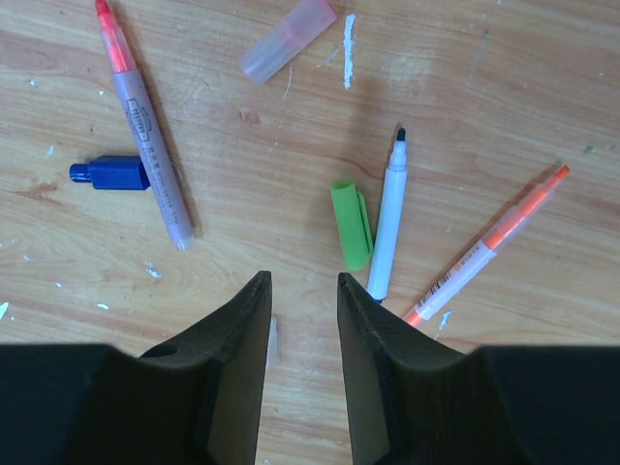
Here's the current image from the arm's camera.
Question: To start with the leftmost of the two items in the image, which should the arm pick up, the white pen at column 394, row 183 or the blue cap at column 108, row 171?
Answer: the blue cap

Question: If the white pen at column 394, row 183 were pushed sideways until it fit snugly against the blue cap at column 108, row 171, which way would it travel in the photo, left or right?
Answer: left

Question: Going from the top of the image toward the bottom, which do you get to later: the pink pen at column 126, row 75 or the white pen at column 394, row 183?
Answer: the white pen

